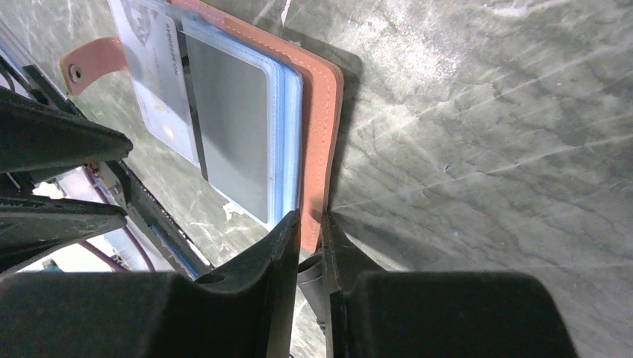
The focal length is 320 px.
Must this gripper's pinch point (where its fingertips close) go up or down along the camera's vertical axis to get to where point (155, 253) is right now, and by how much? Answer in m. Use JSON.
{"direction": "down", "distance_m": 0.090}

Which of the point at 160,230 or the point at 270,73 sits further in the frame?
the point at 160,230

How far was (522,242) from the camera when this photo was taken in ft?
0.321

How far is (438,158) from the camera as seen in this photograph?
0.335 feet

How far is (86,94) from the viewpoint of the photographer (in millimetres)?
310

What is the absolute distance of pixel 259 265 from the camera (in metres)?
0.084

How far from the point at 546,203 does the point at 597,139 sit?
21 millimetres

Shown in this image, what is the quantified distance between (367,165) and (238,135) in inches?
2.41

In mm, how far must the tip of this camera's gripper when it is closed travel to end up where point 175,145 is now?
109

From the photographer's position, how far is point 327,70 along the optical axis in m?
0.105

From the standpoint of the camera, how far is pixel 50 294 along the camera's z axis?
1.25 inches

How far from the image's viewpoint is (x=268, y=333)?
6.8cm

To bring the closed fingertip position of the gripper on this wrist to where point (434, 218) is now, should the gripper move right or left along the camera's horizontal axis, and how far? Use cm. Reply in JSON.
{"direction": "right", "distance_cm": 4.6}

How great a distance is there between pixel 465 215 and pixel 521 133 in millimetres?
33

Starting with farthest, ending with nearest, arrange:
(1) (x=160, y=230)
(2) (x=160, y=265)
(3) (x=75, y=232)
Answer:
(2) (x=160, y=265) > (1) (x=160, y=230) > (3) (x=75, y=232)

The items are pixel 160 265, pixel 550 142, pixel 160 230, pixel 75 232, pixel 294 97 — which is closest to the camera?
pixel 550 142

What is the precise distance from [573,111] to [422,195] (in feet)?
0.166

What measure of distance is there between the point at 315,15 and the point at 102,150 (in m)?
0.128

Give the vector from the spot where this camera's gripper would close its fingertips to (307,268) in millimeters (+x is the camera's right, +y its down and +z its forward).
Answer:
(-1, 24, 3)

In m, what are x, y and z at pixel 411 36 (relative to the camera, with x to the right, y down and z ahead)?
(0.025, -0.039, 0.089)

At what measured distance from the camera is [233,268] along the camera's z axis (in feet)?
0.267

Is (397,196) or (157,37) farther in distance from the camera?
(157,37)

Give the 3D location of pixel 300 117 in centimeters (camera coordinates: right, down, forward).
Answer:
(-0.8, -2.2, 11.9)

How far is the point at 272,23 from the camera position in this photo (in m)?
0.118

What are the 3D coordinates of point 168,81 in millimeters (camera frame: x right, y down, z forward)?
(-80, -50, 166)

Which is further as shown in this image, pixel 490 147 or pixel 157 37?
pixel 157 37

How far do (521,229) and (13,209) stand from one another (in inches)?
6.86
